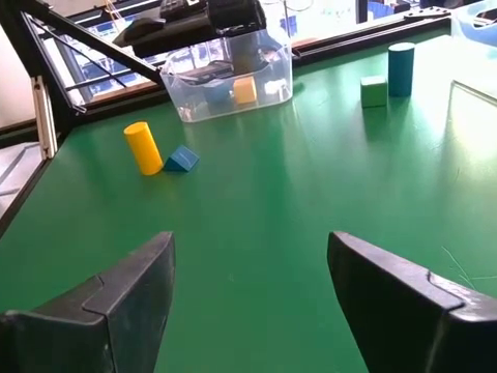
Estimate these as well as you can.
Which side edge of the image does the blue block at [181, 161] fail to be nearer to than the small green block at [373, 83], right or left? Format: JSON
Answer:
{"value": "right"}
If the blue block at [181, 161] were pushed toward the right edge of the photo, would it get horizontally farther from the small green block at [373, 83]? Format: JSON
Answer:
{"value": "no"}
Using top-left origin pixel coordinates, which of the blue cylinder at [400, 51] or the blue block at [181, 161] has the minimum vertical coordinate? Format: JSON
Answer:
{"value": "the blue cylinder"}
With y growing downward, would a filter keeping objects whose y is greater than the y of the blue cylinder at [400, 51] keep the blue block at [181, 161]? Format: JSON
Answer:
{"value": "yes"}
